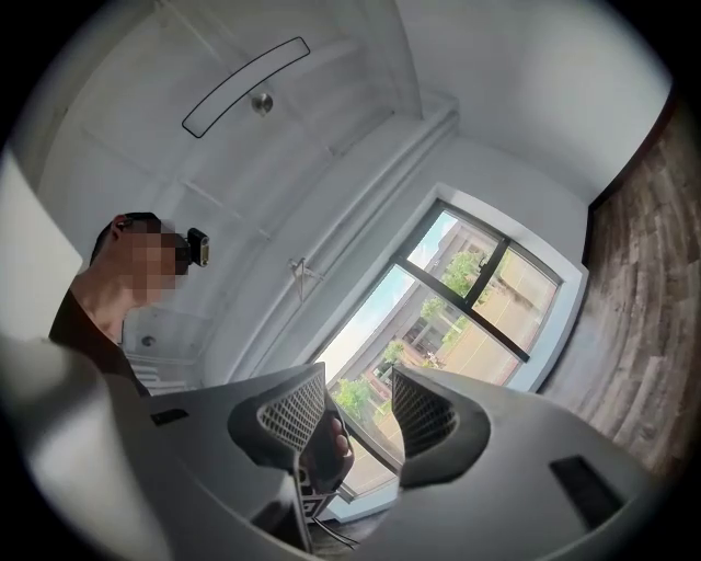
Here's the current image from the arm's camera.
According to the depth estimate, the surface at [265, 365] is 5.0ft from the camera.
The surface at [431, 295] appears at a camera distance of 4.8ft.
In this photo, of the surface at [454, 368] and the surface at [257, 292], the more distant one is the surface at [257, 292].
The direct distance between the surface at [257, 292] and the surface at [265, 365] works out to 2.6ft.
